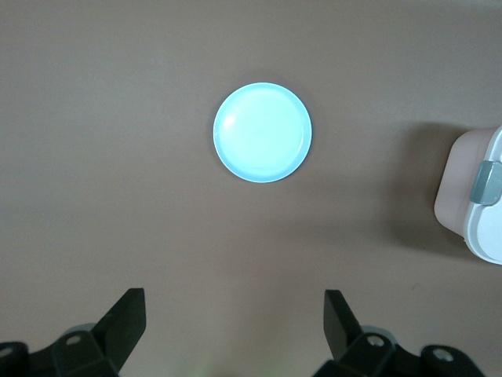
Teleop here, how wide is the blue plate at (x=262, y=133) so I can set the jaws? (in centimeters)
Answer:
18.5 cm
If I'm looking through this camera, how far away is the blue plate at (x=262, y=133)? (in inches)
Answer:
23.1 in
